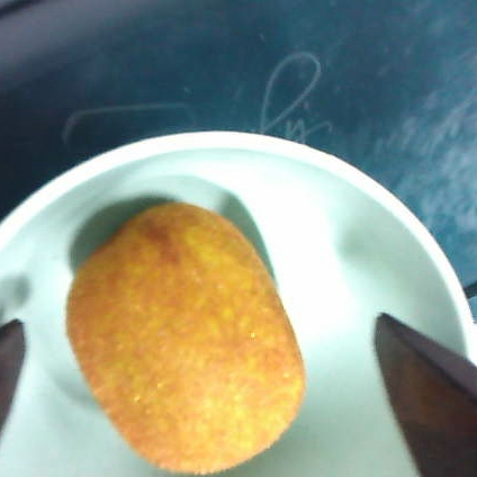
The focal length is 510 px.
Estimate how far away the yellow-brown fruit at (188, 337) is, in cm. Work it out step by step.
True size ≈ 5.3 cm
Edge pixels: (90, 387), (277, 294)
Size in the image = sqrt((277 - 90)^2 + (387 - 294)^2) = 209 px
Distance from the camera = focal length * true size / size in the image = 510 * 5.3 / 209 = 12.9 cm
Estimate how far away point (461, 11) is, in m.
0.163
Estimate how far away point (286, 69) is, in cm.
16.2
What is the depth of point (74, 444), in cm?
15.6
